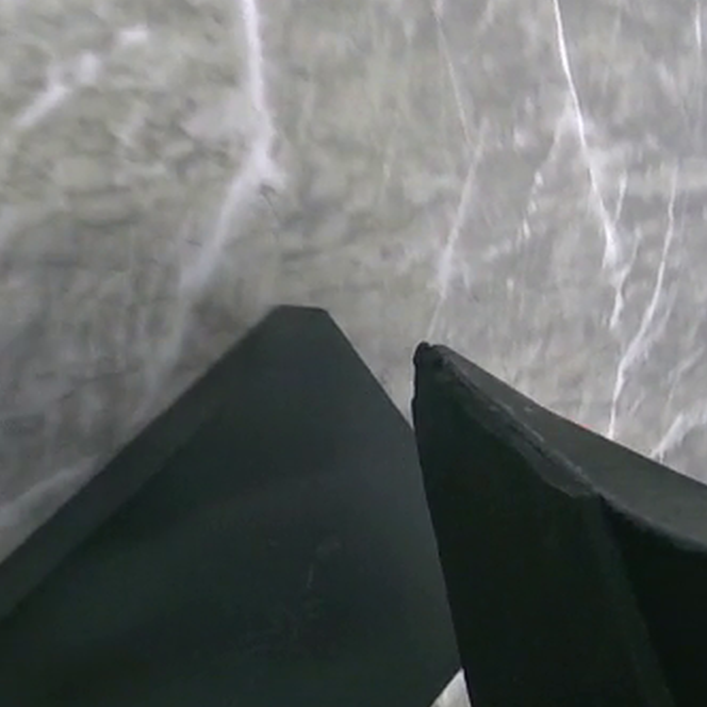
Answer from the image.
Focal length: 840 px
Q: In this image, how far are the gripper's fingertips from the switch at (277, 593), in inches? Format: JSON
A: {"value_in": 3.0}
